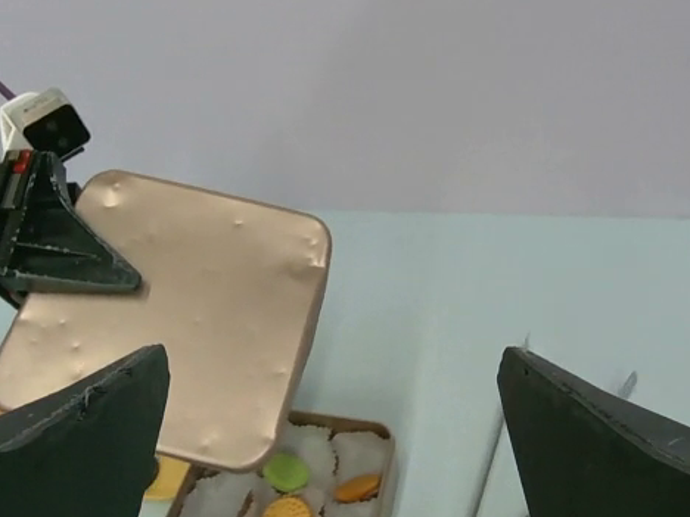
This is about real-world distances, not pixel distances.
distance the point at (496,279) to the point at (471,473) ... 27.1 centimeters.
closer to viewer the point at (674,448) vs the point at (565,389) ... The point at (674,448).
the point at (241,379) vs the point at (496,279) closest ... The point at (241,379).
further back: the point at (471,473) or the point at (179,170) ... The point at (179,170).
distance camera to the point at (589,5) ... 63.3 centimeters.
